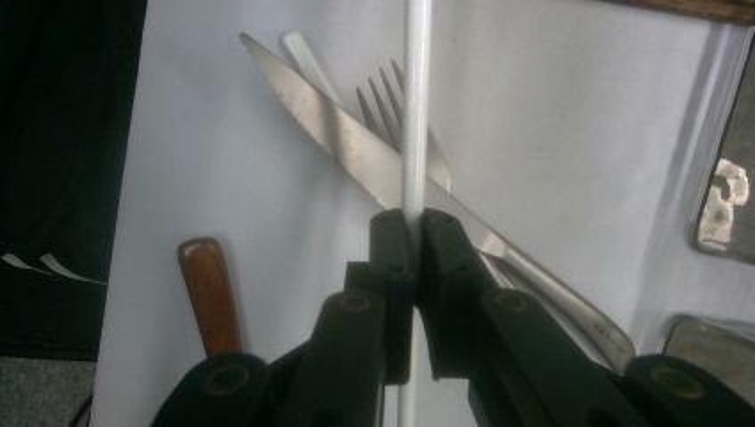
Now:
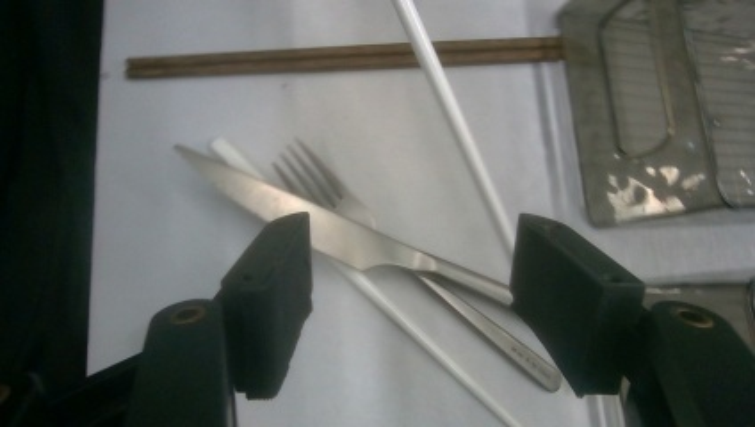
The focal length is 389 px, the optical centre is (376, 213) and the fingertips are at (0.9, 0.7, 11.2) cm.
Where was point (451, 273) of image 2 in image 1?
[519, 263]
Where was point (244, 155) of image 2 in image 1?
[321, 63]
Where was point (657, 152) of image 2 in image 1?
out of view
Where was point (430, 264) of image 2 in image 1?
[500, 248]
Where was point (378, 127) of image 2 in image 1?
[489, 64]
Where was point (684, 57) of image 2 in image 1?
out of view
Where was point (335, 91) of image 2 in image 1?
[453, 2]
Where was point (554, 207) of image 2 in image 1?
[658, 214]
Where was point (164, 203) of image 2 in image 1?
[218, 103]
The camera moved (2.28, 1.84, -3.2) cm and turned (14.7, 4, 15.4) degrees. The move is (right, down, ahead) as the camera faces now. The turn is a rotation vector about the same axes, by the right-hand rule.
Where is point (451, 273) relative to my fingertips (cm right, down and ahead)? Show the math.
Same point in image 1: (519, 263)
Lens distortion: small
Without the rotation = (519, 263) rotated by (-14.7, -4, -15.4) degrees = (518, 328)
Disparity in x = 518 − 451 = 67 px
Pixels from centre = 518 − 376 = 142 px
Depth = (focal length × move right − pixels from centre × move ahead) ÷ disparity = (389 × 2.28 − 142 × (-3.2)) ÷ 67 = (886.92 − (-454.4)) ÷ 67 = 1341.32 ÷ 67 = 20.0 cm
Right of the camera = (x − centre x) × depth ÷ focal length = (451 − 376) × 20.0 ÷ 389 = 3.9 cm
Down from the camera = (y − centre y) × depth ÷ focal length = (273 − 213) × 20.0 ÷ 389 = 3.1 cm
From the fingertips = (right, down, depth) − fingertips = (3.9, 3.1, 20.0) − (0.9, 0.7, 11.2) = (3.0, 2.4, 8.8) cm
Between the fingers? no
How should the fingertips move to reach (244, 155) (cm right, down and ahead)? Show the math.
Same point in image 1: (321, 63)
Lens distortion: small
Without the rotation = (321, 63) rotated by (-14.7, -4, -15.4) degrees = (274, 189)
Disparity in y = 189 − 155 = 34 px
Pixels from centre = 189 − 213 = -24 px
Depth = (focal length × move down − pixels from centre × move ahead) ÷ disparity = (389 × 1.84 − (-24) × (-3.2)) ÷ 34 = (715.76 − 76.8) ÷ 34 = 638.96 ÷ 34 = 18.8 cm
Right of the camera = (x − centre x) × depth ÷ focal length = (244 − 376) × 18.8 ÷ 389 = -6.4 cm
Down from the camera = (y − centre y) × depth ÷ focal length = (155 − 213) × 18.8 ÷ 389 = -2.8 cm
From the fingertips = (right, down, depth) − fingertips = (-6.4, -2.8, 18.8) − (0.9, 0.7, 11.2) = (-7.3, -3.5, 7.6) cm
Between the fingers? no
